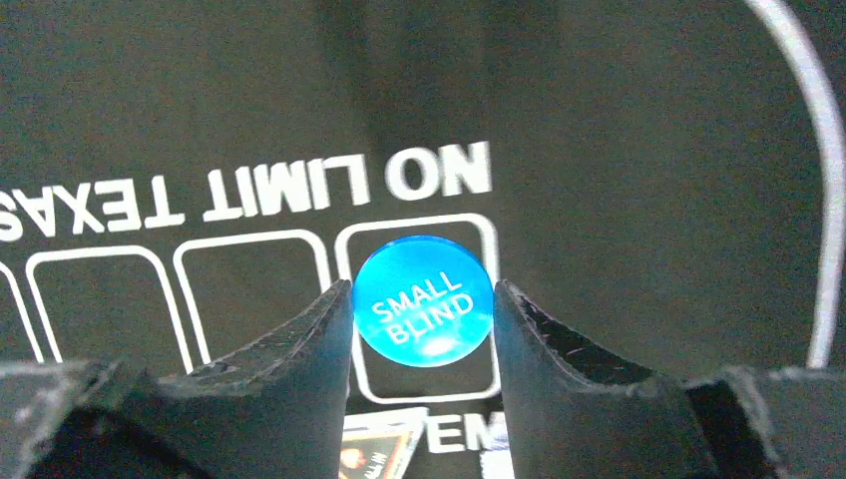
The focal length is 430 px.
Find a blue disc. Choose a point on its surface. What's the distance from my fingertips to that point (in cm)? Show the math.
Where the fingertips would meet: at (424, 291), depth ≈ 14.9 cm
Blue disc: at (421, 286), depth ≈ 13.4 cm
Forward = object depth - fingertip depth = 13.4 - 14.9 = -1.5 cm
Right of the fingertips ≈ -0.1 cm
Down from the fingertips ≈ -0.3 cm
Straight-line distance = sqrt(forward^2 + right^2 + down^2) = sqrt((-1.5)^2 + (-0.1)^2 + (-0.3)^2) = 1.5 cm
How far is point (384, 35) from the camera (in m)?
0.178
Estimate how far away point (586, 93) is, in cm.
18.1
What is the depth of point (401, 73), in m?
0.181
